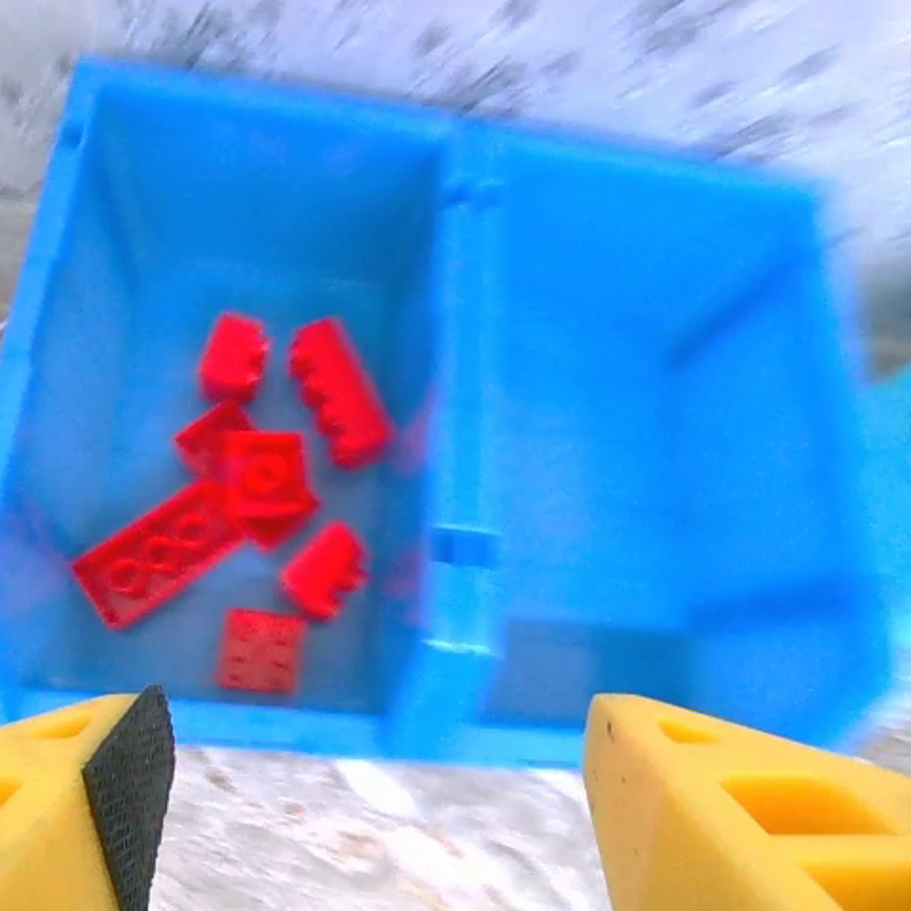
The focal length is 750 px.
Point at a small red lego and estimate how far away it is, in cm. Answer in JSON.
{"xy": [262, 644], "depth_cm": 30.6}
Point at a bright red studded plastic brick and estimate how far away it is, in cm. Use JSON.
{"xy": [236, 350], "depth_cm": 33.0}
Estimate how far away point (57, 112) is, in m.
0.34
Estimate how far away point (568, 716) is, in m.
0.33
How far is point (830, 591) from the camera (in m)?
0.26
